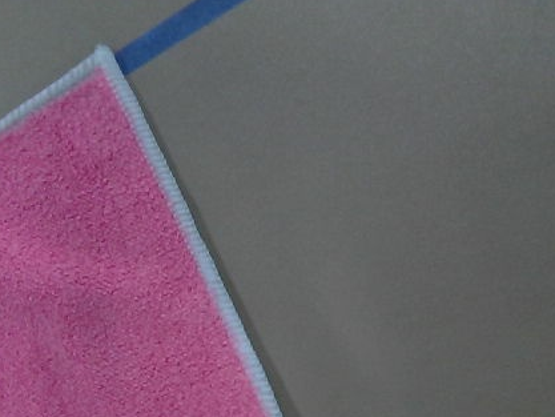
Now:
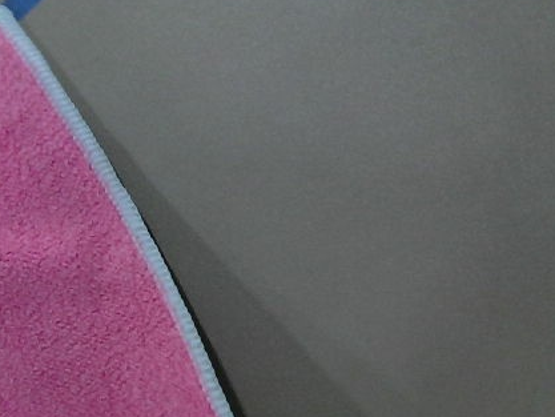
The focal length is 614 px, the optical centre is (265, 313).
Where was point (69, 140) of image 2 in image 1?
[155, 187]
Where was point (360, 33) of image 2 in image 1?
[433, 146]
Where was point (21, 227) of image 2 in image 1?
[99, 255]
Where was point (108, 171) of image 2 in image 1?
[185, 221]
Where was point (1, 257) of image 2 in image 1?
[78, 280]
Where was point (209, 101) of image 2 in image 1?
[286, 178]
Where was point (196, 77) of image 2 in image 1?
[277, 154]
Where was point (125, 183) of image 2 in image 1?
[199, 235]
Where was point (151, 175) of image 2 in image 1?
[223, 233]
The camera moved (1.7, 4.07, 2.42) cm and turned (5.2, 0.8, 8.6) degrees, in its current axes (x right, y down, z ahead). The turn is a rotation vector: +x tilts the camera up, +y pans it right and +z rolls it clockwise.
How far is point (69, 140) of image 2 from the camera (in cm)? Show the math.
In image 1: (155, 187)
Lens distortion: small
Without the rotation = (155, 187) rotated by (-5.2, -0.8, -8.6) degrees = (134, 262)
Parallax in y = 262 - 140 = 122 px
Pixels from centre = 262 - 313 = -51 px
Depth = (focal length · move down - pixels from centre · move ahead) / parallax = (614 · 4.07 - (-51) · 2.42) / 122 = (2498.98 - (-123.42)) / 122 = 2622.4 / 122 = 21.5 cm
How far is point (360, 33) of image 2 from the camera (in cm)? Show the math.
In image 1: (433, 146)
Lens distortion: small
Without the rotation = (433, 146) rotated by (-5.2, -0.8, -8.6) degrees = (398, 183)
Parallax in y = 183 - 33 = 150 px
Pixels from centre = 183 - 313 = -130 px
Depth = (focal length · move down - pixels from centre · move ahead) / parallax = (614 · 4.07 - (-130) · 2.42) / 150 = (2498.98 - (-314.6)) / 150 = 2813.58 / 150 = 18.8 cm
